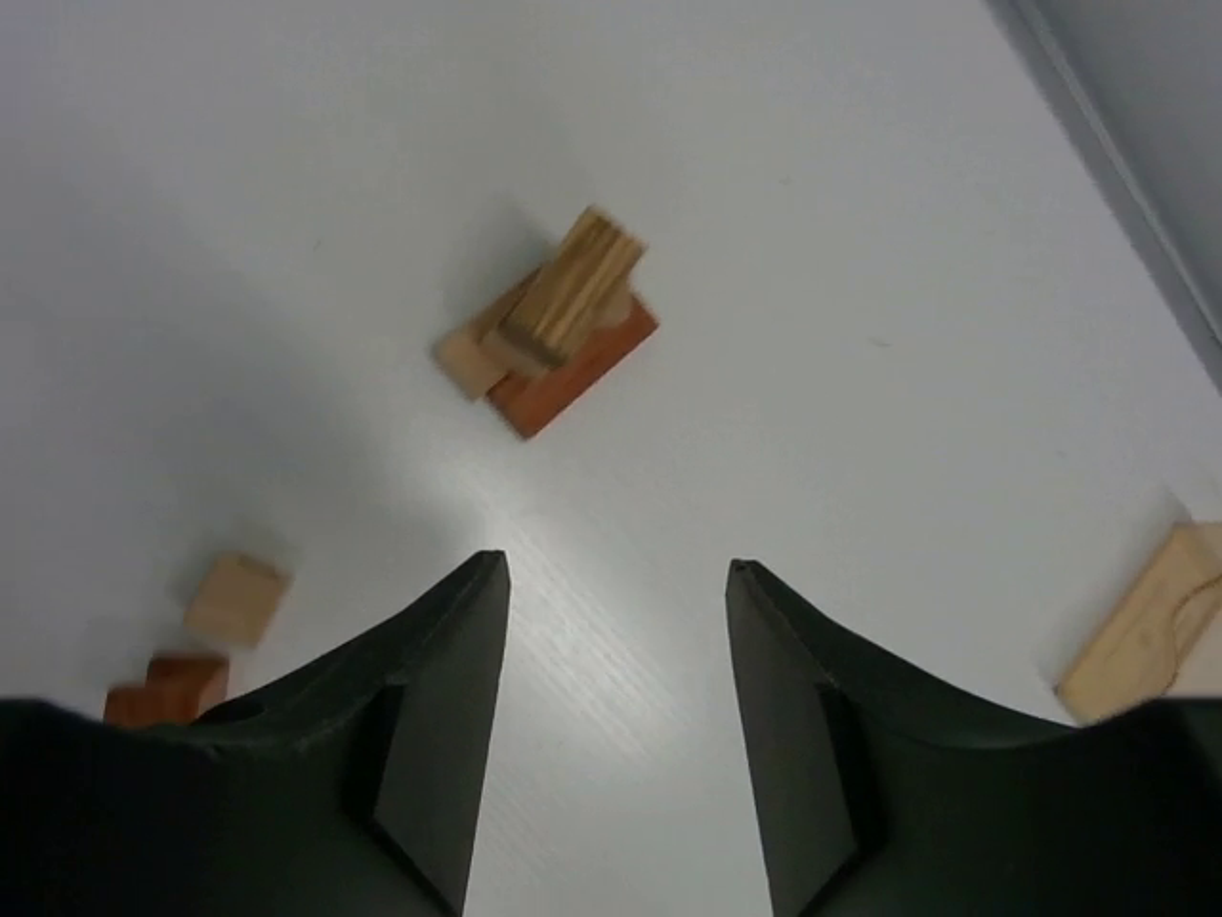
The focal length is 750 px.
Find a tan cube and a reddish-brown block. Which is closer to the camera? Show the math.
Tan cube: pixel (239, 597), depth ≈ 30.0 cm
Reddish-brown block: pixel (531, 402), depth ≈ 35.5 cm
Compare the depths: 30.0 < 35.5
Closer: tan cube
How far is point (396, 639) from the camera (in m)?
0.098
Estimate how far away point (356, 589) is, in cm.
34.1
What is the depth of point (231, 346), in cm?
32.8
